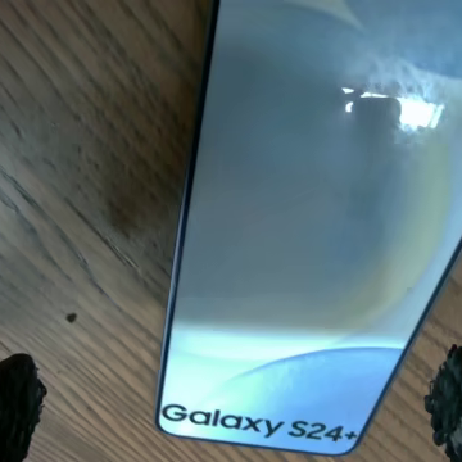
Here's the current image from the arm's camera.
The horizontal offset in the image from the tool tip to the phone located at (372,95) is 2.9 cm right.
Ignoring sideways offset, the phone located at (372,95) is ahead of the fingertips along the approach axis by 2.5 cm.
